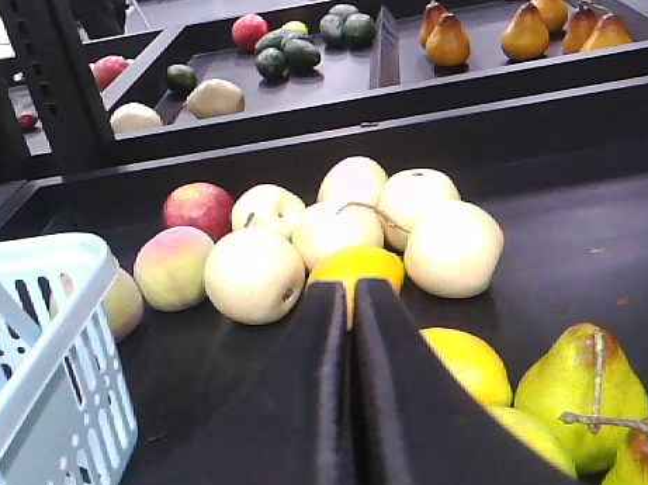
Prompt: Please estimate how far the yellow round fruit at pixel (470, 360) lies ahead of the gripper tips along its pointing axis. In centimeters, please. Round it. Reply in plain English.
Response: Only counting the approach direction, the yellow round fruit at pixel (470, 360) is forward of the fingertip plane by 26cm.

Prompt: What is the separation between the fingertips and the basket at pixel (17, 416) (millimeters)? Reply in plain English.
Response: The basket at pixel (17, 416) sits 278mm from the gripper's fingertips.

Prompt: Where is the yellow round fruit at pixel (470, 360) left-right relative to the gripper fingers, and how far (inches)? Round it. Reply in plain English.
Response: Compared with the fingertips, the yellow round fruit at pixel (470, 360) sits off to the side by 3in right.

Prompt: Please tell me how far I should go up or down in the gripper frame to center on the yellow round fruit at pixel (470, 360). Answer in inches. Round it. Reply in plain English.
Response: In gripper coordinates, the vertical correction needed to align with the yellow round fruit at pixel (470, 360) is 8in down.

